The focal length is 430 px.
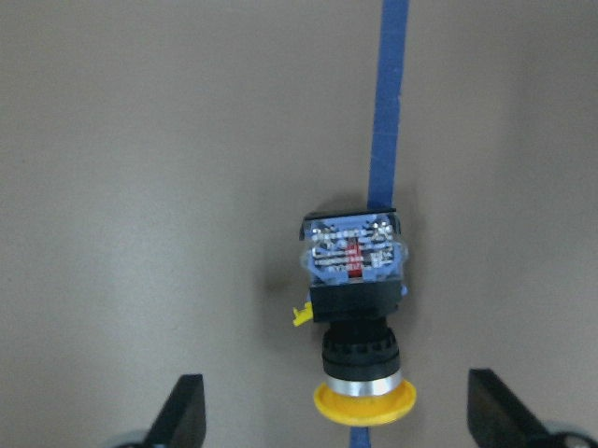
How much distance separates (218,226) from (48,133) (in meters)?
0.082

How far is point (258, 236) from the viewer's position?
0.184m

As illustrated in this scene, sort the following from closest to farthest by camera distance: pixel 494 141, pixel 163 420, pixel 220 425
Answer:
pixel 163 420 → pixel 494 141 → pixel 220 425

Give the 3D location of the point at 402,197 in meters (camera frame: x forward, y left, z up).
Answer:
(0.179, -0.042, 0.012)

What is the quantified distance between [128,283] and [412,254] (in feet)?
0.404

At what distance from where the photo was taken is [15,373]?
19.9cm

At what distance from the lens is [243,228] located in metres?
0.184

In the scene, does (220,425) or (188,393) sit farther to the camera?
(220,425)

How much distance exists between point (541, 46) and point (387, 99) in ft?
0.205

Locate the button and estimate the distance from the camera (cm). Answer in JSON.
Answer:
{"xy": [356, 308], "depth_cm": 15.6}

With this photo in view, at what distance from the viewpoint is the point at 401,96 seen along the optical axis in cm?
17.4

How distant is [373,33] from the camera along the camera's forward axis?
0.171m

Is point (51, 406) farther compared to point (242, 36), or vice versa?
point (51, 406)

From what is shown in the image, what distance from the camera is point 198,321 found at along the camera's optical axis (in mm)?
191

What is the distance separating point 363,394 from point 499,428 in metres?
0.048

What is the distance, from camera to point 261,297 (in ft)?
0.616

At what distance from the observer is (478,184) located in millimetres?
177

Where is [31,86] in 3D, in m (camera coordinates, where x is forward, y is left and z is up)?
(0.181, 0.113, 0.059)
